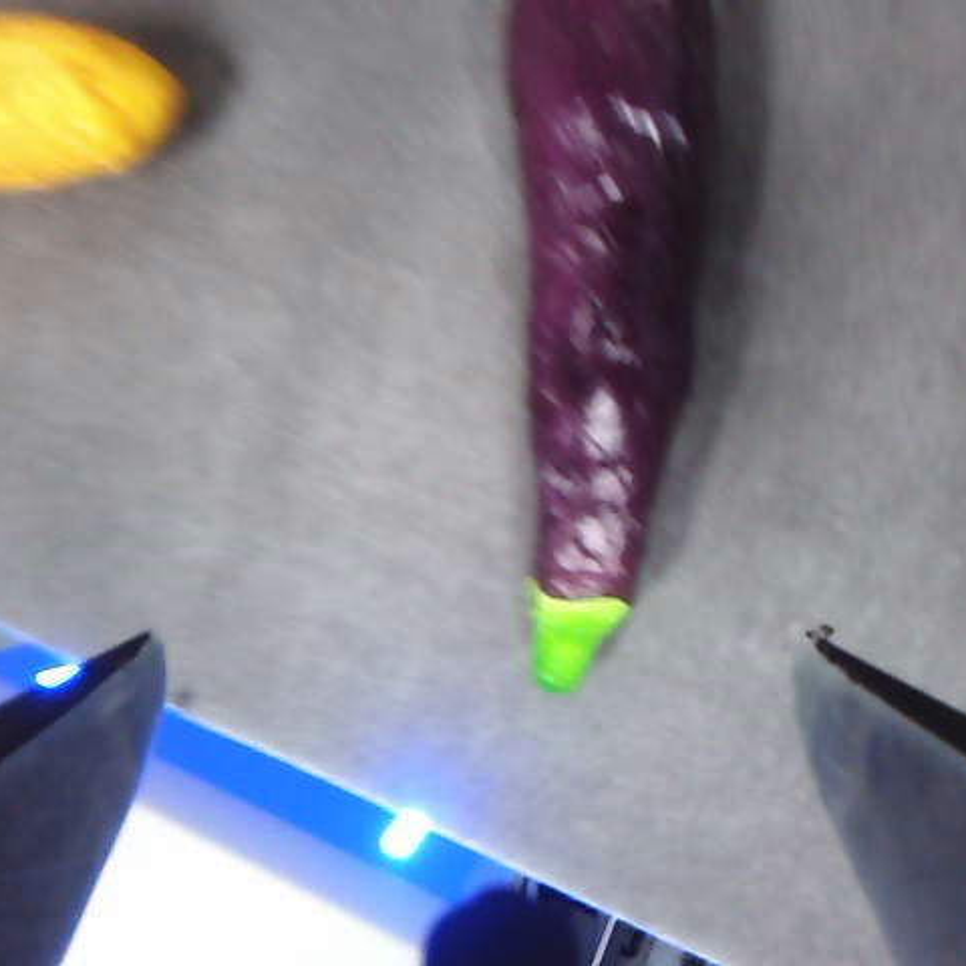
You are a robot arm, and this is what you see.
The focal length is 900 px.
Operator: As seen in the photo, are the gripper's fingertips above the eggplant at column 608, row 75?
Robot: no
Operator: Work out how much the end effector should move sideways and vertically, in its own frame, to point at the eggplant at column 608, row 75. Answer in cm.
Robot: right by 2.4; up by 8.2
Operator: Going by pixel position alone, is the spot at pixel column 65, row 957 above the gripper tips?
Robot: no
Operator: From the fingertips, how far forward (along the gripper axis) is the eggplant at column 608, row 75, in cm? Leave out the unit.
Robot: 7.8
